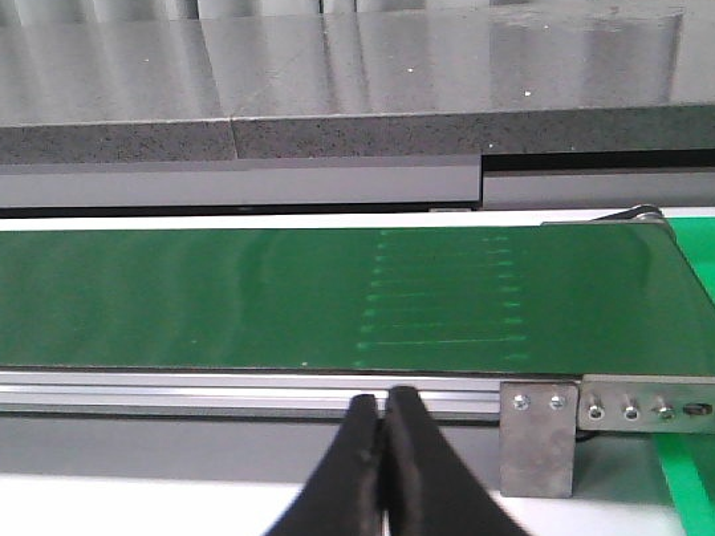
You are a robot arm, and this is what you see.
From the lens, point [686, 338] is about 29.8 centimeters away.
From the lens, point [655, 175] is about 56.8 centimeters away.
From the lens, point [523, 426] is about 29.5 centimeters away.
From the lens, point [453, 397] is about 29.5 centimeters away.
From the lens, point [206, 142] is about 59.6 centimeters away.
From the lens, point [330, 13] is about 110.4 centimeters away.
